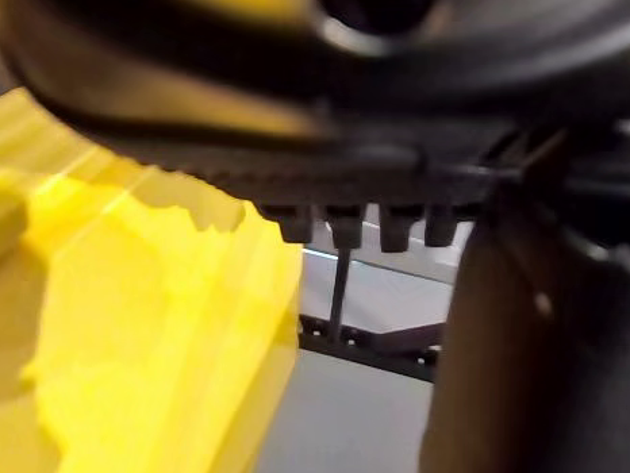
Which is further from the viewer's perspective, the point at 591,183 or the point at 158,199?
the point at 158,199

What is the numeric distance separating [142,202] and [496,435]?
0.414 ft

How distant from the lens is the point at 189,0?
0.155 feet

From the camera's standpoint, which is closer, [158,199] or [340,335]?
[158,199]

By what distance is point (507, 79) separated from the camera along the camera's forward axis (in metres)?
0.044

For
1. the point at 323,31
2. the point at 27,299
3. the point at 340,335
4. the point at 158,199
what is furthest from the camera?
the point at 340,335

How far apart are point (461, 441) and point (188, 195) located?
0.467 feet

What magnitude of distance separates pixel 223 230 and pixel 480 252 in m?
0.173

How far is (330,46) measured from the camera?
4.7 centimetres

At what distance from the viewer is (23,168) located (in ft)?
0.359

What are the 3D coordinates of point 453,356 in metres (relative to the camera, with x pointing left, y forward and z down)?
(-0.023, 0.063, 0.020)

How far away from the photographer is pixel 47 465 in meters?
0.125

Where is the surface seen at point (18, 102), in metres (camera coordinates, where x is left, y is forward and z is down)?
(0.080, 0.129, -0.036)

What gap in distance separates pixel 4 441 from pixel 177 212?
8.7 cm

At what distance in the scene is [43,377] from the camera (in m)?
0.116

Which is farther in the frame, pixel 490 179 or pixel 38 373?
pixel 38 373

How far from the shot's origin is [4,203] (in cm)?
9.9

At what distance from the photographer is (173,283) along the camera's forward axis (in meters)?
0.176

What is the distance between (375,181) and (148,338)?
0.138 metres

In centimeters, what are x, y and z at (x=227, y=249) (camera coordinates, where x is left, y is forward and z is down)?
(4.6, 22.8, 0.8)

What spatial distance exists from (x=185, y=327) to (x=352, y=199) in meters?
0.154

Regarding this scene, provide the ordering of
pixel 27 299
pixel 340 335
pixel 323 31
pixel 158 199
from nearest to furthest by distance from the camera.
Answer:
pixel 323 31 < pixel 27 299 < pixel 158 199 < pixel 340 335

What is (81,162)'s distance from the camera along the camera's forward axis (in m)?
0.115
